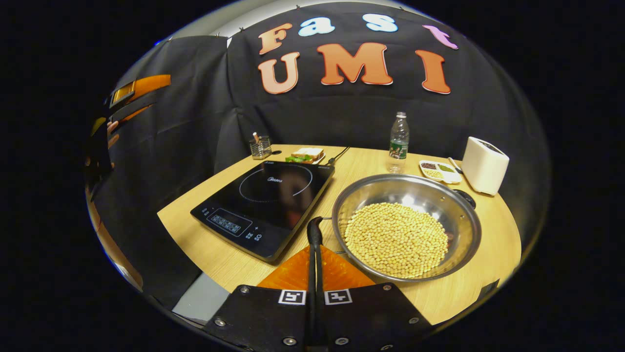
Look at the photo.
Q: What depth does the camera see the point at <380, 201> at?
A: 33.0cm
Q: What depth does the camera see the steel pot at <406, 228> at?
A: 25.1cm
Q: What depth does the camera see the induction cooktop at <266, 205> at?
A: 30.6cm
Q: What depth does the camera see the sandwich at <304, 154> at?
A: 56.4cm
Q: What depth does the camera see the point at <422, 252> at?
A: 19.1cm
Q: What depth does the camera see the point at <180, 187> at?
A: 65.5cm
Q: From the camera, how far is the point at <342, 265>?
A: 10.1cm
